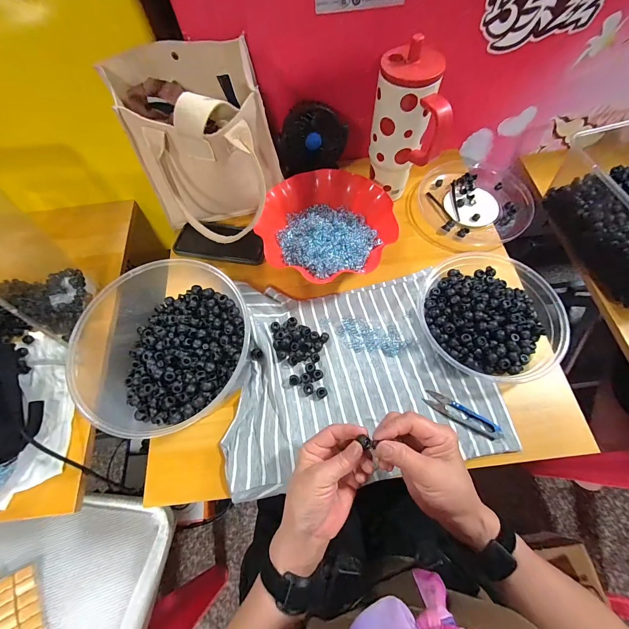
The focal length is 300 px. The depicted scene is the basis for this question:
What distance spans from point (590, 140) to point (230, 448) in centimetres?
94.6

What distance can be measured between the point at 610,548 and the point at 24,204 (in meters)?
1.632

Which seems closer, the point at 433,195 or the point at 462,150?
the point at 433,195

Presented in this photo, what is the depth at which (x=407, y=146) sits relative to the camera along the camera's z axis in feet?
1.518

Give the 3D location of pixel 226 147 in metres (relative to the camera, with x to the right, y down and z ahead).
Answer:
(-0.116, -0.219, 0.389)

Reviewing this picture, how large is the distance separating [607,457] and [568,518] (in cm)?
35.6

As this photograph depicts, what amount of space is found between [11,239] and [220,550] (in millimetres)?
910

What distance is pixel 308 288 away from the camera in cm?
51.0

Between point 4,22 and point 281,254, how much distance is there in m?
0.637

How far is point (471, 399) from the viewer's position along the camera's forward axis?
1.367ft

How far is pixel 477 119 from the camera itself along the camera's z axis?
58.6 cm

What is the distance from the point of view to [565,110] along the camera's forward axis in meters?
0.596

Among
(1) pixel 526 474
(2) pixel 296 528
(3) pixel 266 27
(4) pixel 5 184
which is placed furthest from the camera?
(1) pixel 526 474

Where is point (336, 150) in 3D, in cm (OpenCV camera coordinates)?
(4.1, -30.2, 54.7)

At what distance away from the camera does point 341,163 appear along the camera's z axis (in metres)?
0.615

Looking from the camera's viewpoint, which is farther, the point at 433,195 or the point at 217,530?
the point at 217,530

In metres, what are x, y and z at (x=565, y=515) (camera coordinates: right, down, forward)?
(0.679, 0.545, 0.804)

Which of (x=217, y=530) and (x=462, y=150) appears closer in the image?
(x=462, y=150)

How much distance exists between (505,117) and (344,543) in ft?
2.759

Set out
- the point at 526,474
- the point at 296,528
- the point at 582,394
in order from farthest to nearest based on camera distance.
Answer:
the point at 526,474 > the point at 582,394 > the point at 296,528

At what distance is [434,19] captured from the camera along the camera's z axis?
1.432ft

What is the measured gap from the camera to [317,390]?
0.425 m

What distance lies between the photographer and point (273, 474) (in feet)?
1.271
